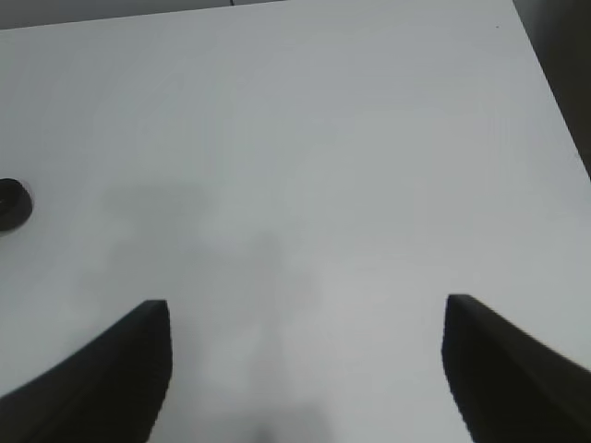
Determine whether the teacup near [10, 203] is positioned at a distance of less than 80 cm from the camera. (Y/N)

Y

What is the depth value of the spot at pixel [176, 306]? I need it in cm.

38.5

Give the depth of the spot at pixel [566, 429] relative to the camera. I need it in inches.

2.5

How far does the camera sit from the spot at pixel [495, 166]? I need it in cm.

44.6

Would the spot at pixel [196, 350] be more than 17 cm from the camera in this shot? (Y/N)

N

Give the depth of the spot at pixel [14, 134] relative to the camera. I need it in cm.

50.3

